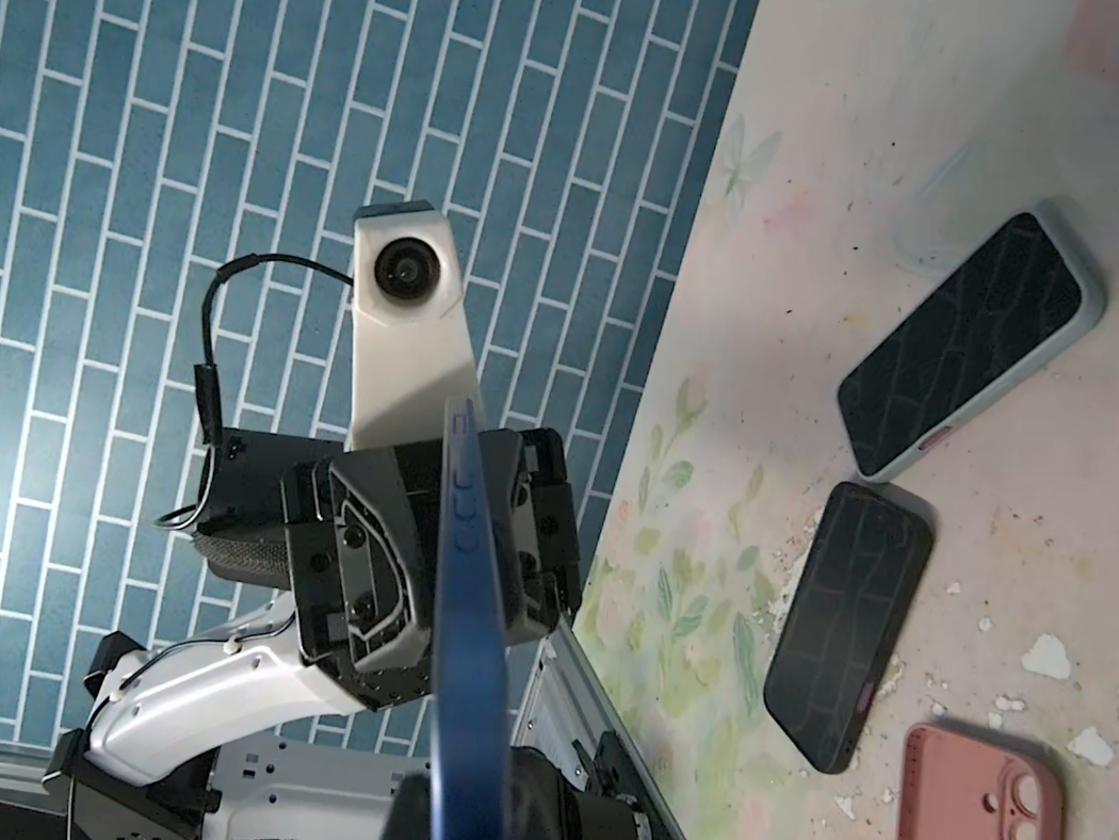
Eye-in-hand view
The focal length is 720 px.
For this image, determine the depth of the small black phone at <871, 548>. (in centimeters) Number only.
41.4

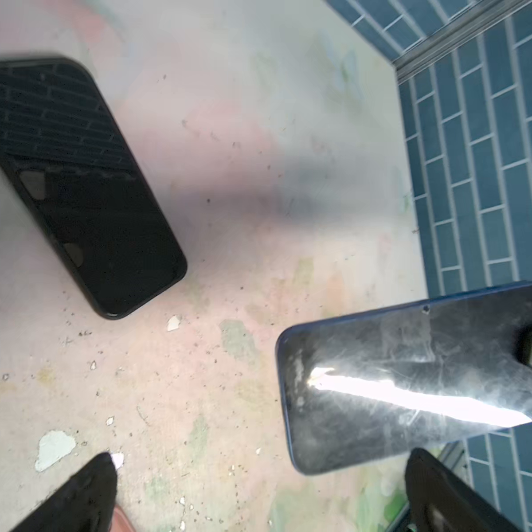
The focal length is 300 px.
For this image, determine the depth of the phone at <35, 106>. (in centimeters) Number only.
17.6

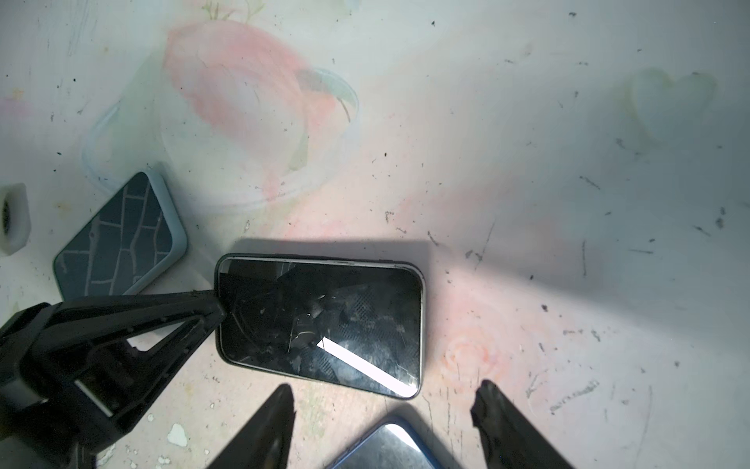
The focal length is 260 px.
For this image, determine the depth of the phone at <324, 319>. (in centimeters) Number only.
16.8

